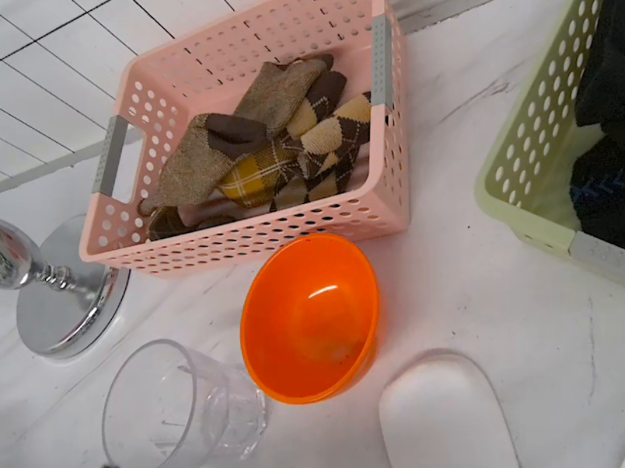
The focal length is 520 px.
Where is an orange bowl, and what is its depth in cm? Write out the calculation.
Pixel: (310, 317)
Edges: (242, 318), (379, 318)
Apparent size = 379 - 242 = 137 px
Real size: about 10.1 cm
Depth = focal length * real size / apparent size = 520 * 10.1 / 137 = 38.3 cm
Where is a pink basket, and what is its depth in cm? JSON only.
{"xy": [191, 78], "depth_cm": 55.7}
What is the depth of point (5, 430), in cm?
53.9
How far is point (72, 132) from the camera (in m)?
0.678
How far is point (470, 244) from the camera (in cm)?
39.2
